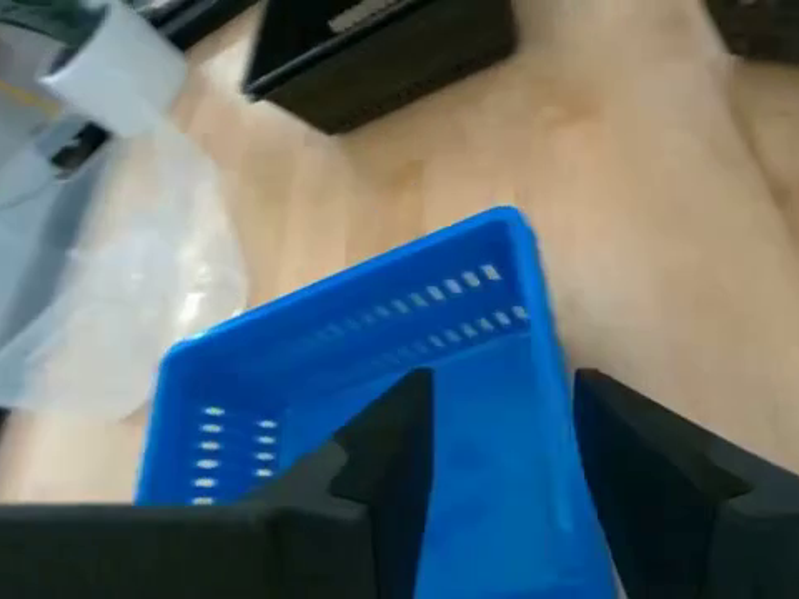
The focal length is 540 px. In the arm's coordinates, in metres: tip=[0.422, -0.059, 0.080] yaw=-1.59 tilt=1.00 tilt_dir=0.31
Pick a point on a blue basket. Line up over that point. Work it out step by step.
Blue basket: pixel (438, 306)
Spot straight below the gripper: (608, 494)
Offset right in the picture ≈ -0.043 m
Offset up in the picture ≈ 0.063 m
Picture right, in the arm's axes = (cos(yaw), sin(yaw)) = (cos(-1.59), sin(-1.59)) = (-0.019, -1.000)
Picture up, in the arm's axes = (-sin(yaw), cos(yaw)) = (1.000, -0.019)
Move = offset right × picture right + offset up × picture up = -0.043 × (-0.019, -1.000) + 0.063 × (1.000, -0.019) = (0.064, 0.042) m
Goal = tip + move = (0.422, -0.059) + (0.064, 0.042) = (0.486, -0.017) m
Distance to move = √(0.064² + 0.042²) = 0.077 m
Already lined up (within 0.02 m)? 0.077 ≥ 0.02, so no
